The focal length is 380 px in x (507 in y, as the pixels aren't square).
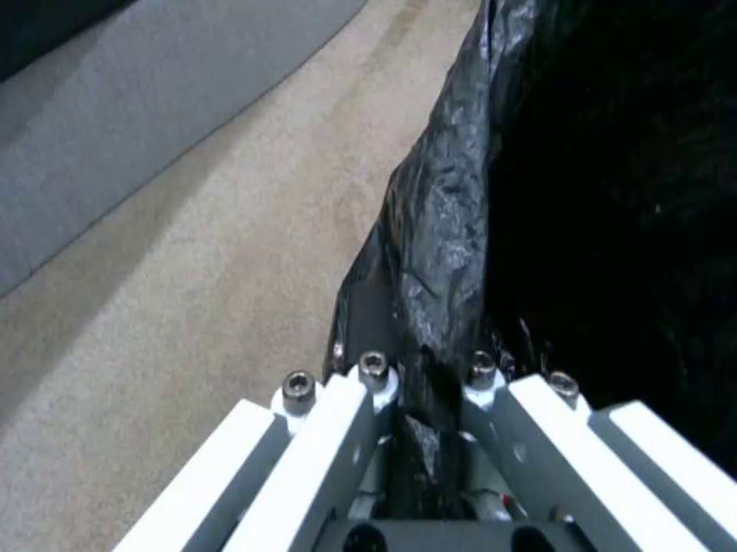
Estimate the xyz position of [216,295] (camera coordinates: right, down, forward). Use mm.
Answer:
(-191, 19, 470)

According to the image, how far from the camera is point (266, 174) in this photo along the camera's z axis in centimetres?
57.8

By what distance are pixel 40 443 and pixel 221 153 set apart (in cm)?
36.2

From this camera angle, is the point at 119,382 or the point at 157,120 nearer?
the point at 119,382

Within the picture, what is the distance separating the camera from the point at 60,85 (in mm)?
400

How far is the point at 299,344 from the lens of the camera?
44.8 centimetres

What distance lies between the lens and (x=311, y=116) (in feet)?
2.144

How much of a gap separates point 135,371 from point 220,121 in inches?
13.03

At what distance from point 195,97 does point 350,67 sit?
30.6cm

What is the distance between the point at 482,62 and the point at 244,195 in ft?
1.580

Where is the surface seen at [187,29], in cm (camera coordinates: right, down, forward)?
(-24.2, -24.8, 49.7)

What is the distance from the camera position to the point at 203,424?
1.297 ft

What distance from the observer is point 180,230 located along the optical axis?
51.3cm

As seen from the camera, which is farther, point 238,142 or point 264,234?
point 238,142

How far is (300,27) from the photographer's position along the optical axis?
0.674 metres

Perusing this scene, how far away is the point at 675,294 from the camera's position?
0.672ft

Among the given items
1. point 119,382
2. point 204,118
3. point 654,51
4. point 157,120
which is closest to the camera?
point 654,51

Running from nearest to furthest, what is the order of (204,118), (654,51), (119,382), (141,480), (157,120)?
(654,51) < (141,480) < (119,382) < (157,120) < (204,118)

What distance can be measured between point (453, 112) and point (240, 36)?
0.555 meters

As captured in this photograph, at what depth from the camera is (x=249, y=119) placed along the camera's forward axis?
63.4cm

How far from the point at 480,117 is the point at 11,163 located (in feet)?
1.633

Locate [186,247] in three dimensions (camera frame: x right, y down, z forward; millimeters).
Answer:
(-243, -28, 500)

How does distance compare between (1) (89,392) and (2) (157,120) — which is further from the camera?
(2) (157,120)
